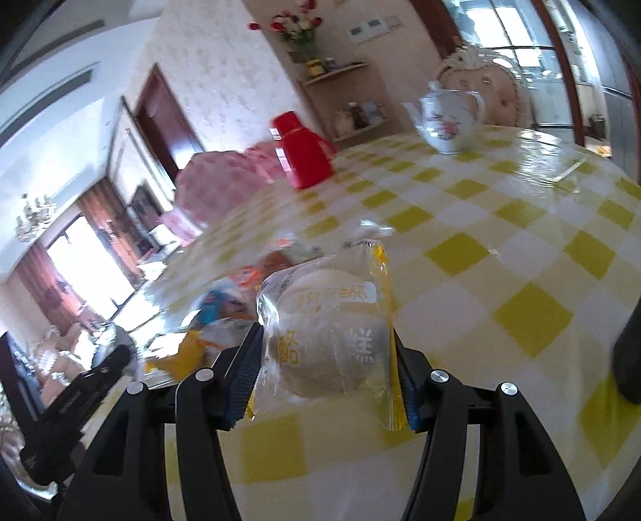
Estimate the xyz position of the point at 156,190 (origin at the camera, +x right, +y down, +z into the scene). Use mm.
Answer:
(-2147, -987, 2566)

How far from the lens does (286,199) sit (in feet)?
2.284

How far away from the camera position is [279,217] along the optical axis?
58.7cm

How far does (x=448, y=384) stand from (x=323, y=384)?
0.166ft

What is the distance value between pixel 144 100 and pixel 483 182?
301.8 centimetres

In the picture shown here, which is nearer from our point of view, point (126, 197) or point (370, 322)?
point (370, 322)

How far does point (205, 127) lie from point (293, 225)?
1.580m

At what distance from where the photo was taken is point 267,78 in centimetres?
102.9

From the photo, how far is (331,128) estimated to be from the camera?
3.953 feet

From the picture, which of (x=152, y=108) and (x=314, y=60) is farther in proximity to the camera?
(x=152, y=108)

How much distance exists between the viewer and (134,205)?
3270mm

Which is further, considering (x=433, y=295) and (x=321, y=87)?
(x=321, y=87)

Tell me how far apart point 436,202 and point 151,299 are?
0.734 metres

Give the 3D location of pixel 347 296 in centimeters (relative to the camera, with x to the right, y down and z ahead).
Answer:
(1.1, 1.3, 10.2)

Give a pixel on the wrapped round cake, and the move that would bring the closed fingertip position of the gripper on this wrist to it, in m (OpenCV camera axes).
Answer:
(332, 341), offset (0.003, -0.007, -0.035)

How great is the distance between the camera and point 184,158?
6.576 ft

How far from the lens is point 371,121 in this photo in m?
1.177

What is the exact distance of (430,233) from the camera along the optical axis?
10.89 inches
